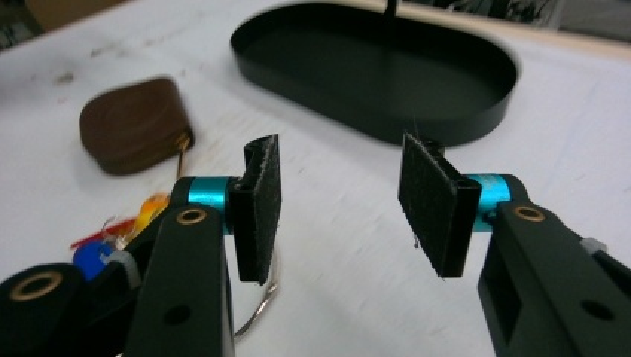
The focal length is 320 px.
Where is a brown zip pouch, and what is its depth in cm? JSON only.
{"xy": [134, 127], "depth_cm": 26.7}
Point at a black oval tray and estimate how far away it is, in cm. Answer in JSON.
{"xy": [395, 75], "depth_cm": 31.9}
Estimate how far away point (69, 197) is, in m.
0.259
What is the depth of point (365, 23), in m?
0.374
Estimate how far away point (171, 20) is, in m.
0.492
